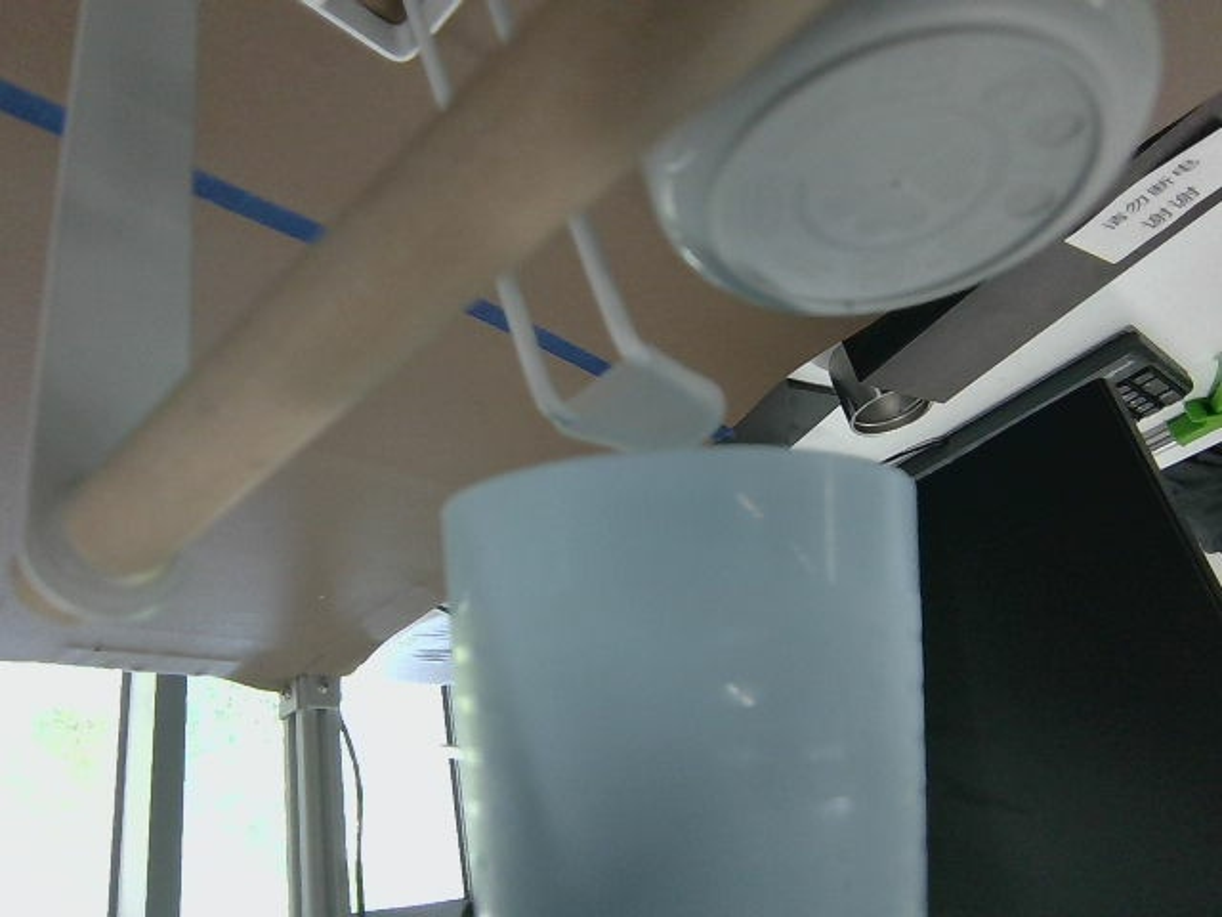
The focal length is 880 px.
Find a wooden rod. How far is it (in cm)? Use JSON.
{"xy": [562, 109], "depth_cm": 6.5}
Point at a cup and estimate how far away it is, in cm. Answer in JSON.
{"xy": [690, 711], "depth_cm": 9.6}
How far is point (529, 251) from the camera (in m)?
0.08
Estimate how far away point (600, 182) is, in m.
0.07
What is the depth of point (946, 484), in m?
0.48
